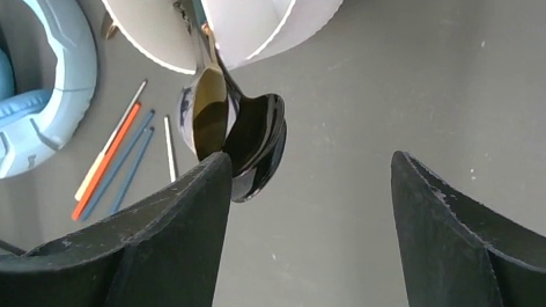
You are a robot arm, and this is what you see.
The lateral shift required before the jaws line up with the teal chopstick at [150, 132] is 15.4 cm to the left.
The remaining forward travel before the fingers are even with the teal chopstick at [150, 132] is 16.6 cm.
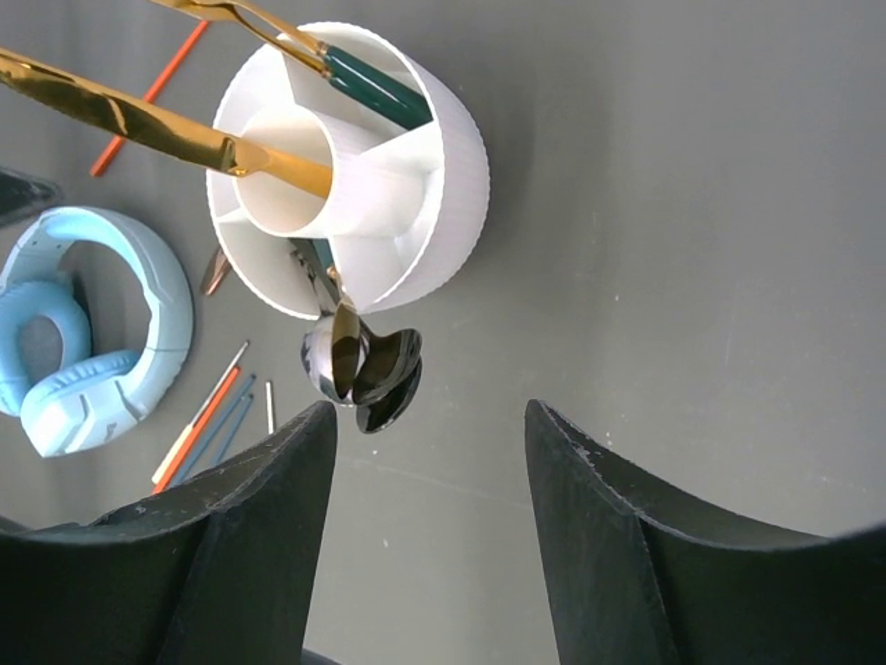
The lateral shift required before the jaws line up with the teal chopstick at [238, 395] is 16.6 cm to the left.
The remaining forward travel before the fingers are even with the teal chopstick at [238, 395] is 17.3 cm.
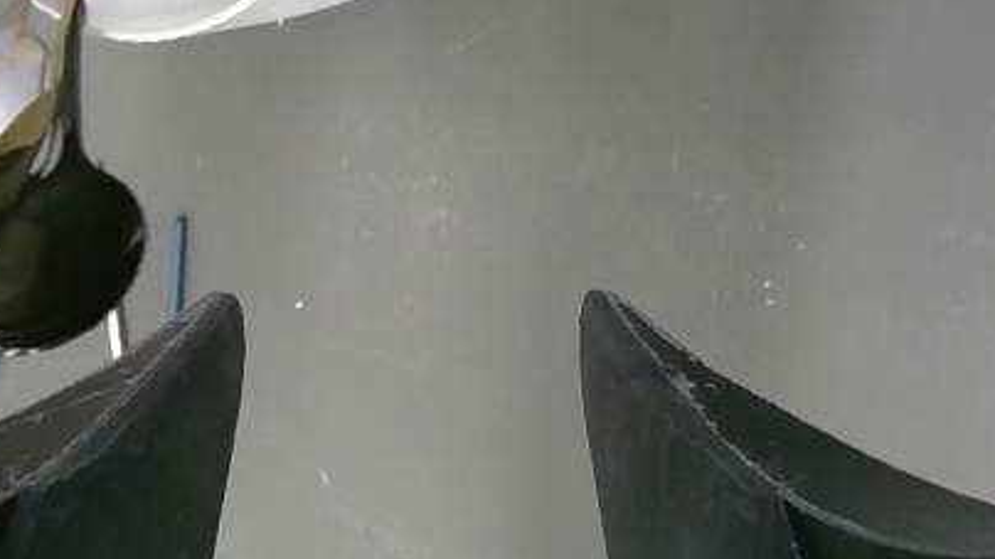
The lateral shift required before the jaws line up with the black spoon is 7.7 cm to the left.
The remaining forward travel before the fingers are even with the black spoon is 4.0 cm.
